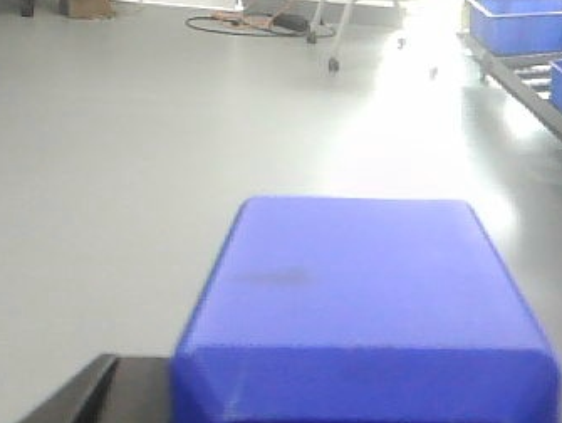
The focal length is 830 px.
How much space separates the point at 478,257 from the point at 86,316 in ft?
6.03

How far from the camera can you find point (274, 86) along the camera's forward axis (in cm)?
337.5

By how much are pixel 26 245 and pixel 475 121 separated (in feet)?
6.03

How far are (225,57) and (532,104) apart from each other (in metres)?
1.38

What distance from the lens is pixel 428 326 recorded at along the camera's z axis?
0.09 metres

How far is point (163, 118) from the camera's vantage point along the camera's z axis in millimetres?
2969

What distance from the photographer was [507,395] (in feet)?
0.28

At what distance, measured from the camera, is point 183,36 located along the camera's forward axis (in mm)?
3892

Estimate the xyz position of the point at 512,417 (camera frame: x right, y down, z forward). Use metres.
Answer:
(0.024, 0.021, 0.083)

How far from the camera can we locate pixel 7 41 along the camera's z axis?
355.3 cm

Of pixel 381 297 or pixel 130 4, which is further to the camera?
pixel 130 4

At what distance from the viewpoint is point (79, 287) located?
1.97m

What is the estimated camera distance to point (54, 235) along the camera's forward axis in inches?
85.84

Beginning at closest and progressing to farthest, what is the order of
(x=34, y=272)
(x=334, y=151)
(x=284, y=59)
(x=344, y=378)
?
(x=344, y=378) < (x=34, y=272) < (x=334, y=151) < (x=284, y=59)

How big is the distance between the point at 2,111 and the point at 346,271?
9.700ft

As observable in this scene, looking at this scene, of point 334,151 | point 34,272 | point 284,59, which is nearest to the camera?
point 34,272

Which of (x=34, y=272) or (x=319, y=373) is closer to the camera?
(x=319, y=373)

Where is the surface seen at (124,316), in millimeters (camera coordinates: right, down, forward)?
(-351, 237, 1886)

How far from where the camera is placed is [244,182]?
8.389 feet

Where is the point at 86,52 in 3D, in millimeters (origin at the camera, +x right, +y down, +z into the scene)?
(-803, -657, 3531)

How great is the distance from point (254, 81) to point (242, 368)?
3376mm

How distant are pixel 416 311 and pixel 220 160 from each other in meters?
2.62

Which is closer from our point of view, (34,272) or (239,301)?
(239,301)
